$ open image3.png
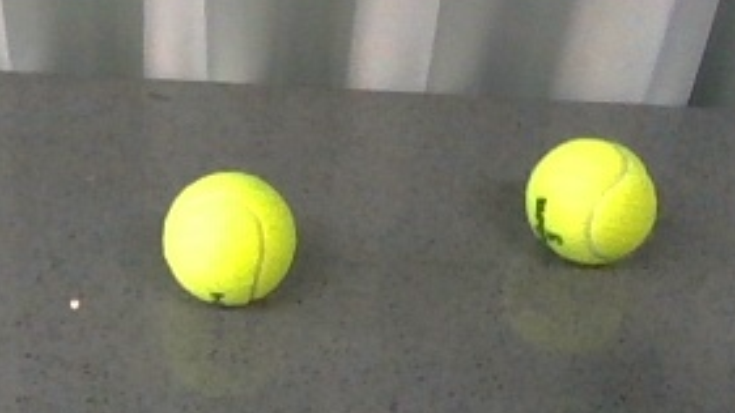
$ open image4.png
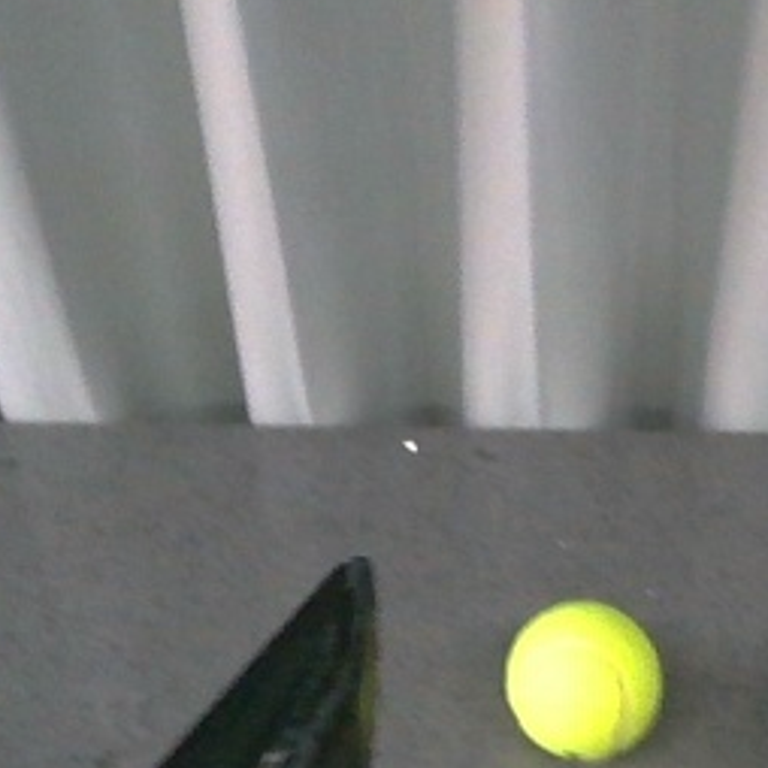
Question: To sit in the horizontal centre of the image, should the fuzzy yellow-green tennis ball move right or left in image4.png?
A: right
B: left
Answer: B: left

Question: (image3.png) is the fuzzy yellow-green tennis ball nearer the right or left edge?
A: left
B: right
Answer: A: left

